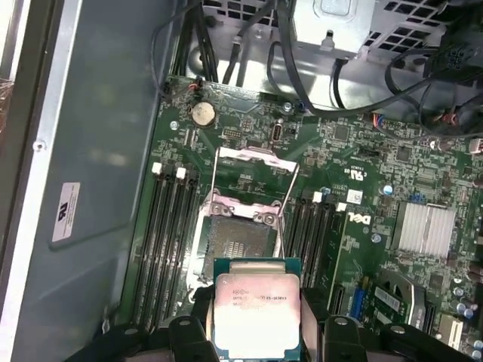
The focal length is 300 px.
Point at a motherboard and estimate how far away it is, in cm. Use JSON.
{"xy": [376, 211], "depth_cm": 26.6}
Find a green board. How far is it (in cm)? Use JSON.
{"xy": [344, 157], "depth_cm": 26.7}
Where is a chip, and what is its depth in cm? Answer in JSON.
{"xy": [341, 133], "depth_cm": 26.6}
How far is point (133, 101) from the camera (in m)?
0.21
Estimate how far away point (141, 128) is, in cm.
24.0
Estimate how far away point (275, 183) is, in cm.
26.6
